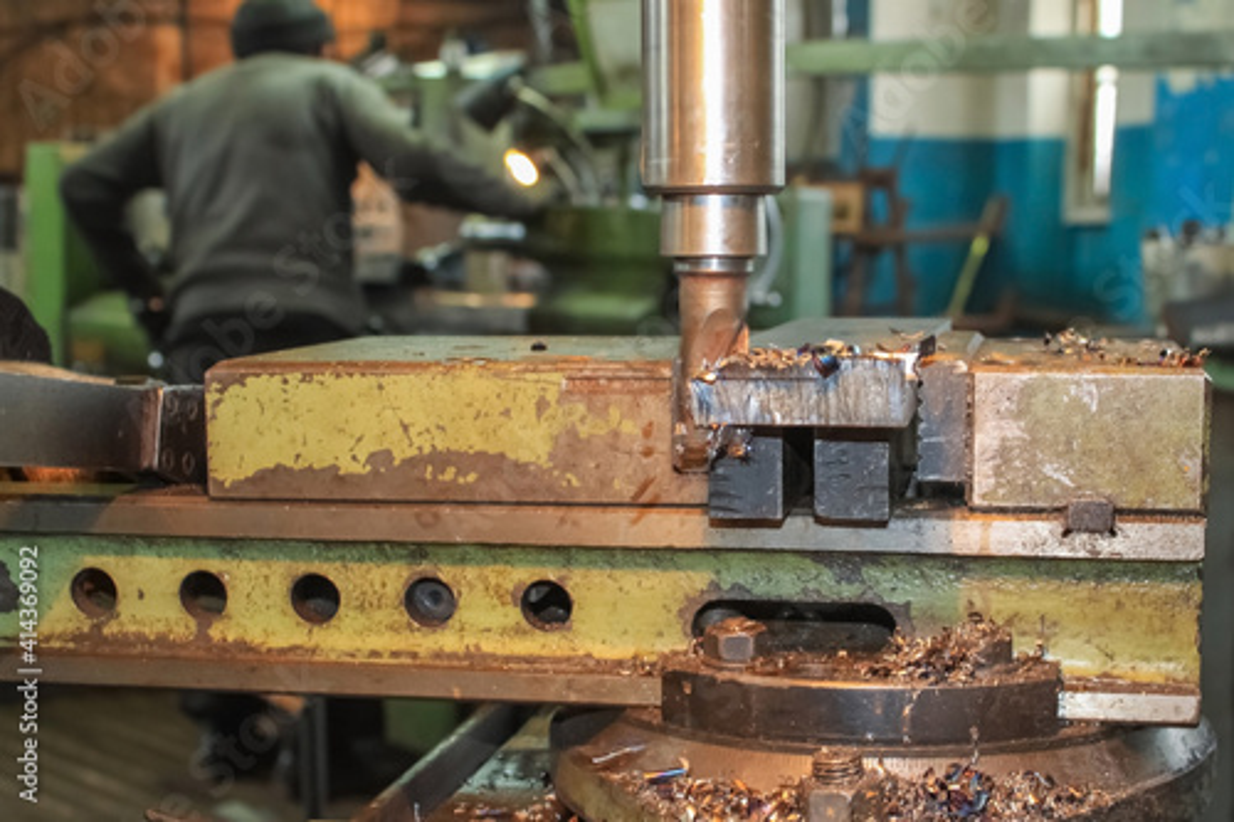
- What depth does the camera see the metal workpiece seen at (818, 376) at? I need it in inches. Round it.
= 46
